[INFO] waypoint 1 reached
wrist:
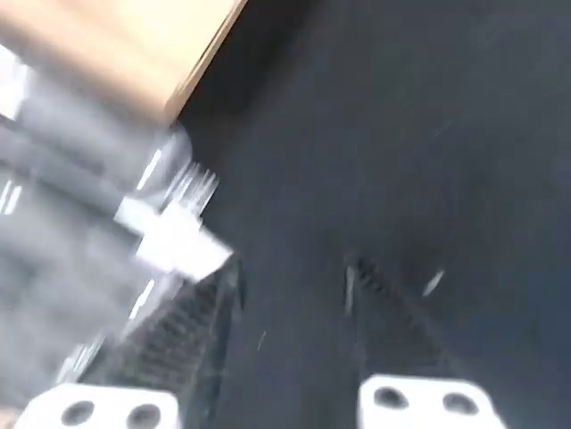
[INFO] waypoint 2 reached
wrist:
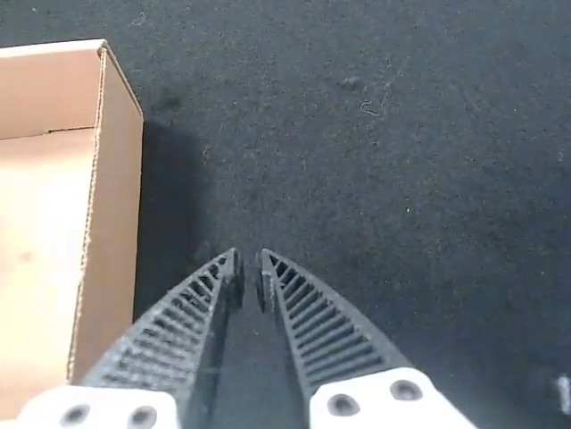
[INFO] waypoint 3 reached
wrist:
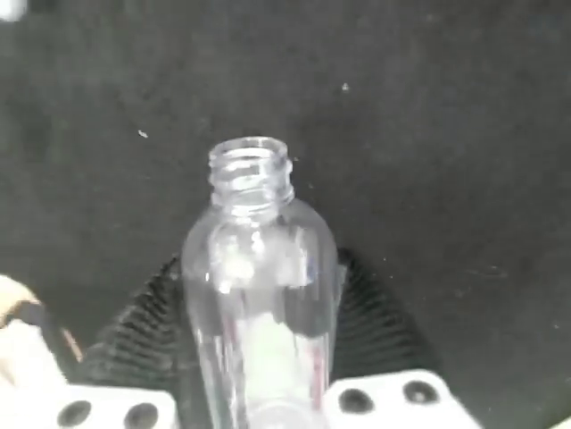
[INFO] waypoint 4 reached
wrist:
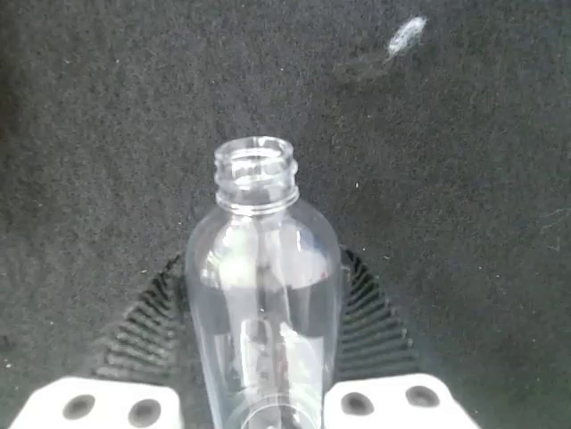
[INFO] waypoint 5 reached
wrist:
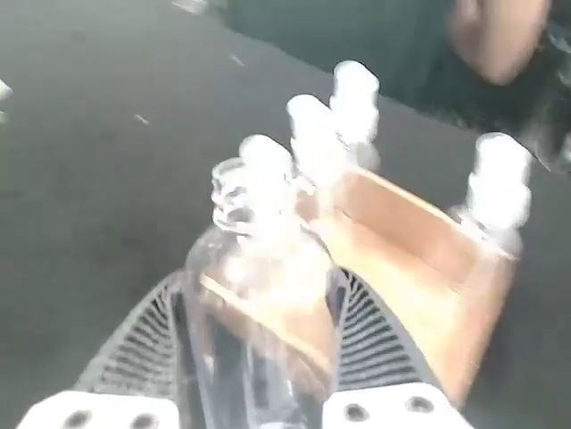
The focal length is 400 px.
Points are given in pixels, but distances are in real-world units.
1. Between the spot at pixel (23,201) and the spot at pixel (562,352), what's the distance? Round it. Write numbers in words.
forty-two centimetres
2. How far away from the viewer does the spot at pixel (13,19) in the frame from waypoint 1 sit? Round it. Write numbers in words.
sixteen centimetres
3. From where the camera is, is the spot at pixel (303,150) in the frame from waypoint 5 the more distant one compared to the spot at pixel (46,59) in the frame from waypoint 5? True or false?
false
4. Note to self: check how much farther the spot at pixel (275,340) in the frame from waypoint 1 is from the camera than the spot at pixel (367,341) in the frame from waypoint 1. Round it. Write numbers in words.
twelve centimetres
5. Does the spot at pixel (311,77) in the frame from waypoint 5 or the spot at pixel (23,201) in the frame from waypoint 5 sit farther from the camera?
the spot at pixel (311,77) in the frame from waypoint 5
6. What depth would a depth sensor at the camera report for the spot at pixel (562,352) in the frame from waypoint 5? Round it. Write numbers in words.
twenty-eight centimetres
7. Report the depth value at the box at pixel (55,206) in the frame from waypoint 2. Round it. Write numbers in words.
nineteen centimetres
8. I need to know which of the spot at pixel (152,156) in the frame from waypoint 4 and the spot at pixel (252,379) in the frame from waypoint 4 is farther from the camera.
the spot at pixel (152,156) in the frame from waypoint 4
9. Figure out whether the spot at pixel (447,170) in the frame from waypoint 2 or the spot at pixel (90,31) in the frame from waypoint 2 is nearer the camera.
the spot at pixel (447,170) in the frame from waypoint 2
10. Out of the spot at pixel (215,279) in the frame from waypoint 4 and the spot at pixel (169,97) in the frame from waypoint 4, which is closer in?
the spot at pixel (215,279) in the frame from waypoint 4
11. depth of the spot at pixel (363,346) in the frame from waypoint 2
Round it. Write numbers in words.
nine centimetres
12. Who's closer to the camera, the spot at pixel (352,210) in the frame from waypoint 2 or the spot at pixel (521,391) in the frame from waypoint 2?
the spot at pixel (521,391) in the frame from waypoint 2
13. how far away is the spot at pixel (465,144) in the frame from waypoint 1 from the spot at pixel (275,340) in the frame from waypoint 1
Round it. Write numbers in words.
fifteen centimetres
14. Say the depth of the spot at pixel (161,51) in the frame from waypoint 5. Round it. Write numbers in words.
forty-eight centimetres
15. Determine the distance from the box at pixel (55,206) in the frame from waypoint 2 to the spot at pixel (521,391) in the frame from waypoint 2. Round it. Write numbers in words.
twenty-one centimetres
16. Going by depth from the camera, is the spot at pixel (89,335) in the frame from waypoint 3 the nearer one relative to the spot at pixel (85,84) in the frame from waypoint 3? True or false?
false
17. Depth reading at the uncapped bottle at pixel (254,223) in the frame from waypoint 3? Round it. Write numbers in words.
eleven centimetres
